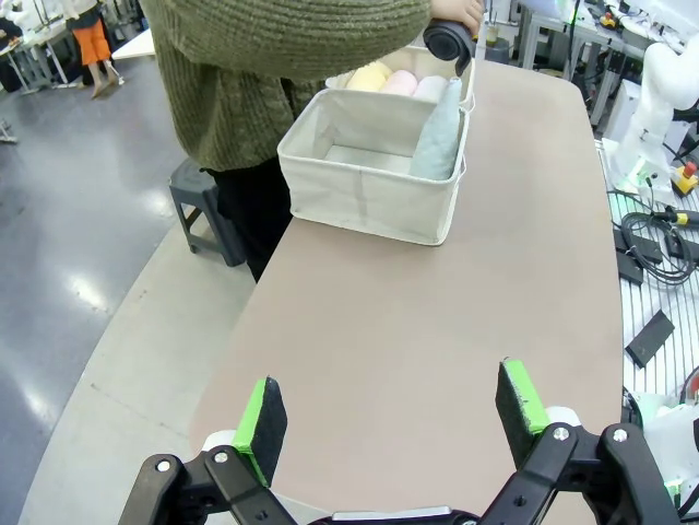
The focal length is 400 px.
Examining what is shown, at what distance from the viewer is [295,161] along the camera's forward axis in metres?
0.584

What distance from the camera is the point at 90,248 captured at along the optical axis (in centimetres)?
186.1

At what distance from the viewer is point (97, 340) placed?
1.536 meters

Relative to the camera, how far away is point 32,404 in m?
1.346

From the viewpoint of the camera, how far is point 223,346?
1501 millimetres

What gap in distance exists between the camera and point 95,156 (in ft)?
7.795

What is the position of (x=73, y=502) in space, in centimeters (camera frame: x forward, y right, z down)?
(110.4, -109.5, 94.2)

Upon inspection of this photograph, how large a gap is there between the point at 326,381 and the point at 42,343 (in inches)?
71.30

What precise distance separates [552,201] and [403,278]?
1.145 ft

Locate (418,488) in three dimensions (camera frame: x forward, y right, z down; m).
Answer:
(0.435, 0.089, 0.275)

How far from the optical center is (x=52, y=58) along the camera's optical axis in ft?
9.877

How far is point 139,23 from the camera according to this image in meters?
3.438

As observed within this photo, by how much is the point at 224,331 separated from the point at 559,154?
52.66 inches

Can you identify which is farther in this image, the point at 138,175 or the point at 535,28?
the point at 138,175

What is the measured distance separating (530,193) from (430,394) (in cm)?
44.4

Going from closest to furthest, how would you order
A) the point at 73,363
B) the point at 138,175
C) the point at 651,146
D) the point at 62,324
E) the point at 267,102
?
the point at 267,102, the point at 651,146, the point at 73,363, the point at 62,324, the point at 138,175

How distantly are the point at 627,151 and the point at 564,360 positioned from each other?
0.745 m

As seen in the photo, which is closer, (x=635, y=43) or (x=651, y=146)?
(x=651, y=146)

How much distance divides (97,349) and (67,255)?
0.724 m

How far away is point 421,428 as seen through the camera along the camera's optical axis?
0.480 meters

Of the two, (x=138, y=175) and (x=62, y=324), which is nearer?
(x=62, y=324)

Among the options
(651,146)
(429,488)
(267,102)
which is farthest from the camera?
(651,146)

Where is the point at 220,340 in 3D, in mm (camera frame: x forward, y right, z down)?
(1517, -511, 296)
